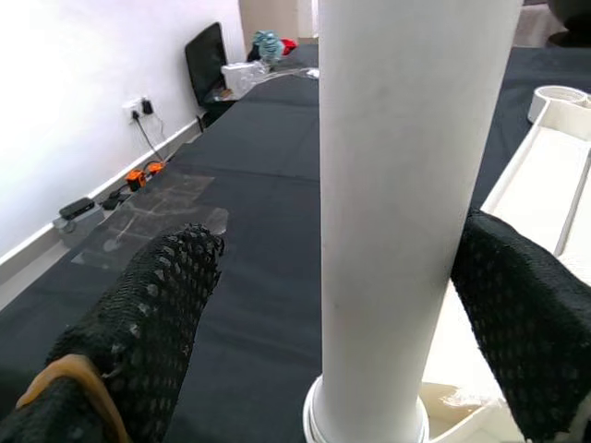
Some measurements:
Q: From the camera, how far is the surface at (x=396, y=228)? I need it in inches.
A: 2.9in
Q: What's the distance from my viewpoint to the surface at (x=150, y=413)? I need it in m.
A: 0.061m
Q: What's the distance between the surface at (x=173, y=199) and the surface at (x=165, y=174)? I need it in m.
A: 0.053m
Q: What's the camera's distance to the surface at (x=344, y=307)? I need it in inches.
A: 3.5in
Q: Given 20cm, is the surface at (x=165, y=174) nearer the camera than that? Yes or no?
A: No
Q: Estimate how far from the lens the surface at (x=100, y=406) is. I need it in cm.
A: 5.5cm
